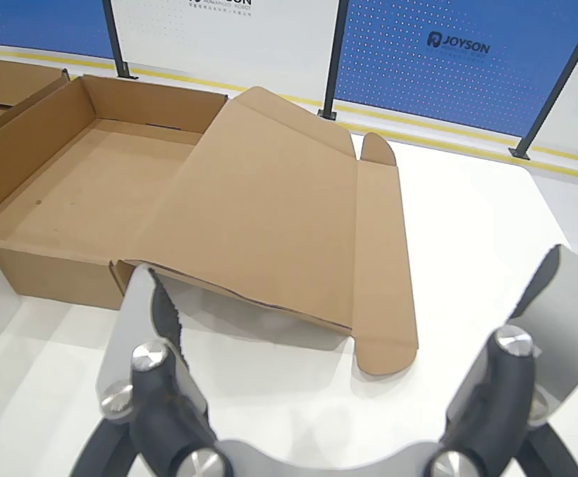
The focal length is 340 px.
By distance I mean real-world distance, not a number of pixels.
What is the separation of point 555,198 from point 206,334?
225.9cm

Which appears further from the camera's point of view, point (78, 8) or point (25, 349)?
point (78, 8)

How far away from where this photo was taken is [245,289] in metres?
0.29

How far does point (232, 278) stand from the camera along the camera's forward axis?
11.43 inches

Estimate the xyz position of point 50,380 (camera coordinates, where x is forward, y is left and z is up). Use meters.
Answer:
(0.271, 0.183, -0.109)

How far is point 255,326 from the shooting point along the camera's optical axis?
312 millimetres

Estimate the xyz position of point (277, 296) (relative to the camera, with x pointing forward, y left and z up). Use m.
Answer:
(0.295, 0.009, -0.050)

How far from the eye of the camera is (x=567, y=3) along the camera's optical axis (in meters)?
1.65

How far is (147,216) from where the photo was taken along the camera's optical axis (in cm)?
31.0

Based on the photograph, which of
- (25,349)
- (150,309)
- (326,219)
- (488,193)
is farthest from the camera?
(488,193)

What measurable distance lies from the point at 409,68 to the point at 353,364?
7.605 feet

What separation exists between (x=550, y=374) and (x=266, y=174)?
0.36m

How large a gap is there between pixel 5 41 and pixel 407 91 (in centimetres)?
291.9

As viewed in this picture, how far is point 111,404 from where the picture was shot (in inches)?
3.18

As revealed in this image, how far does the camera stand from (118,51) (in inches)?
97.35

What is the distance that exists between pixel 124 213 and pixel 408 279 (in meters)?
0.33

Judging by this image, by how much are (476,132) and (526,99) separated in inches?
14.68

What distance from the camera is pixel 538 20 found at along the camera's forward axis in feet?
5.70

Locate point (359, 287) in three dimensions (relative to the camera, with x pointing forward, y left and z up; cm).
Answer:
(34.2, -7.4, -5.0)

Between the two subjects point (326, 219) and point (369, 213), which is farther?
point (369, 213)

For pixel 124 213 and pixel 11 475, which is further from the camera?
pixel 124 213

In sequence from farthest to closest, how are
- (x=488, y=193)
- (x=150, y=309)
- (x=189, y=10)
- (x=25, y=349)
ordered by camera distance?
(x=189, y=10)
(x=488, y=193)
(x=25, y=349)
(x=150, y=309)

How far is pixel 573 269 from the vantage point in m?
0.08
